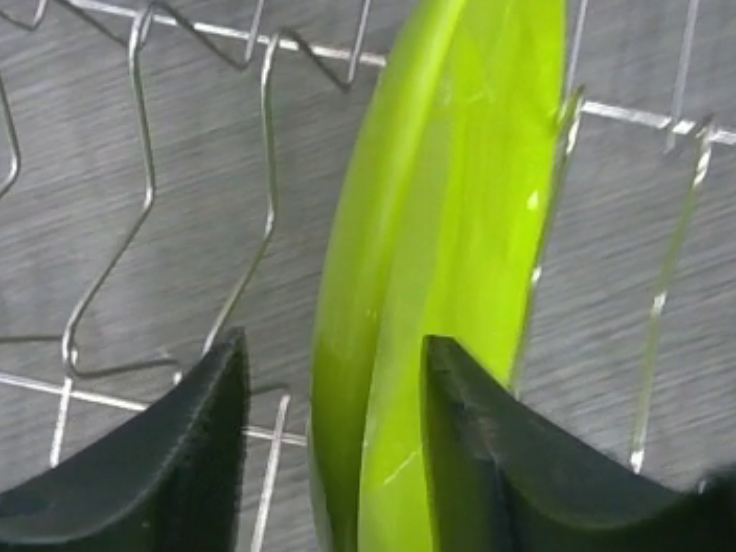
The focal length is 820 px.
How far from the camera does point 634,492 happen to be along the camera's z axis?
0.079 meters

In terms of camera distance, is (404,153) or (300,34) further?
(300,34)

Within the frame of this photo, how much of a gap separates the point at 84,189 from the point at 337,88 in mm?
84

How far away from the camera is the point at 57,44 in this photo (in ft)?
0.826

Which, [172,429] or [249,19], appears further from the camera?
[249,19]

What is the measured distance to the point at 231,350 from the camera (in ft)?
0.449

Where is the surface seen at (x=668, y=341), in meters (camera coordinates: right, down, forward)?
(0.093, 0.020, 0.255)

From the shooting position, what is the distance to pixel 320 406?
11.9 cm

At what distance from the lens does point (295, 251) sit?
25.3 cm

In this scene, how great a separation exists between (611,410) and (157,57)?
0.178 m

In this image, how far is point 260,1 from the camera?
252 millimetres

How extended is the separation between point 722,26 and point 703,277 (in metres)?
0.079

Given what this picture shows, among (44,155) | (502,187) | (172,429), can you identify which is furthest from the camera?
(44,155)

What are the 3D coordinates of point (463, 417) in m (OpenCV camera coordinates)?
(0.012, 0.018, 0.105)

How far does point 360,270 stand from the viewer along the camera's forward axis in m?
0.109

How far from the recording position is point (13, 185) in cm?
25.2

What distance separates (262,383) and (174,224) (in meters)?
0.056
